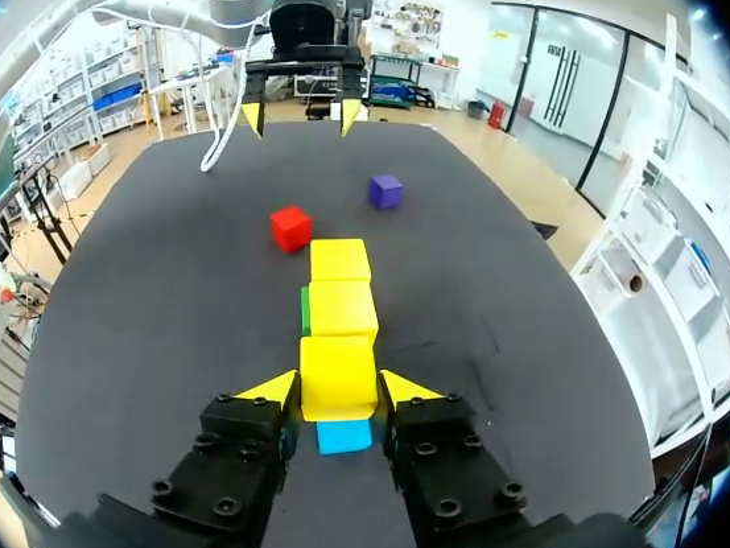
Prompt: whats closer to the camera the purple cube seen at 386,190 or the end yellow cube seen at 338,374
Response: end yellow cube

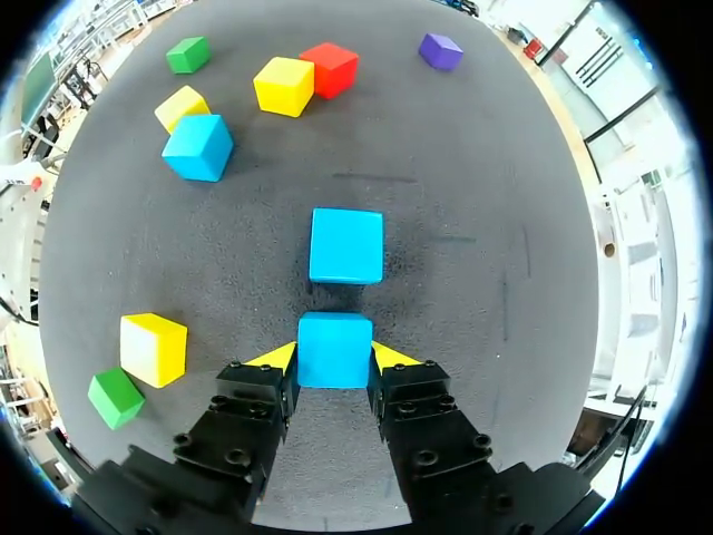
Prompt: whats closer to the camera point 364,418 or the blue cube seen at 334,340
Response: blue cube seen at 334,340

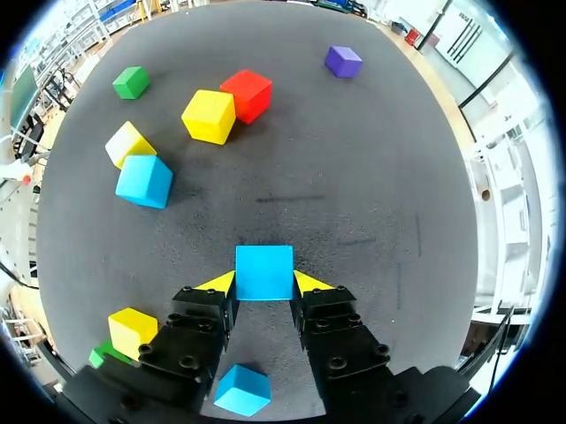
Prompt: whats closer to the camera point 323,187 or point 268,266
Response: point 268,266

